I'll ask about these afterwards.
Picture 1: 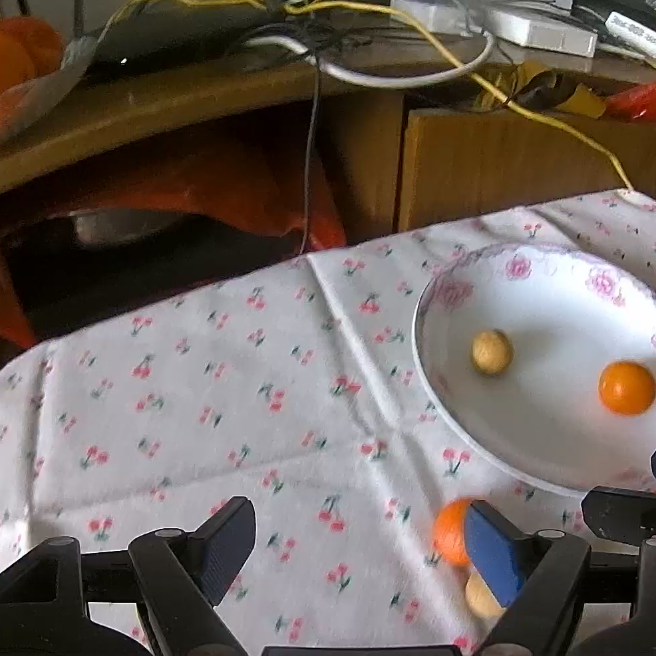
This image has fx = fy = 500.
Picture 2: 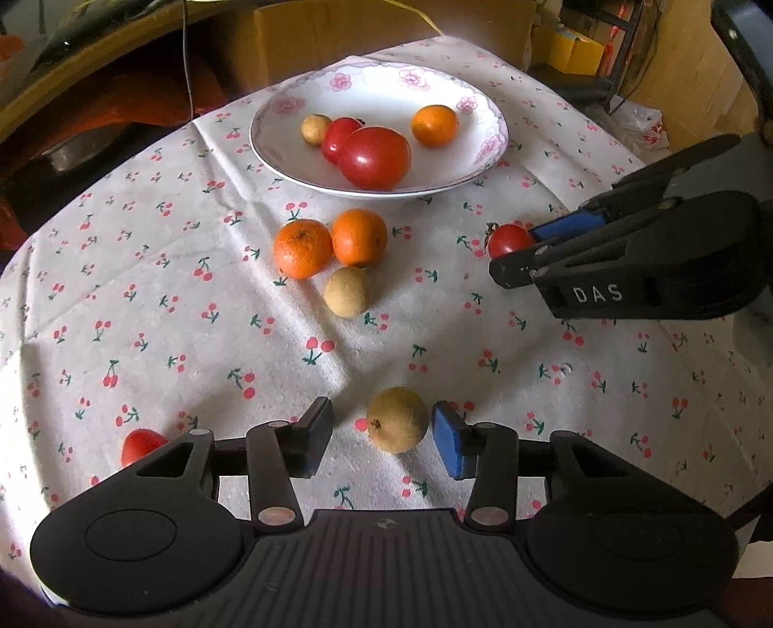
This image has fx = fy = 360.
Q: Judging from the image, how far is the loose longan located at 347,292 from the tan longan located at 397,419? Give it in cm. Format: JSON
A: {"value_cm": 6.6}
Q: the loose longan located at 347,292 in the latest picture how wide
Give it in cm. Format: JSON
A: {"value_cm": 2.3}
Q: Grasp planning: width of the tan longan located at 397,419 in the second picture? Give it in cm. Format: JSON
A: {"value_cm": 2.6}
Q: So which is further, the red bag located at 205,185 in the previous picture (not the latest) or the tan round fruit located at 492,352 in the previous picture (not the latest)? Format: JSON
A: {"value": "red bag"}
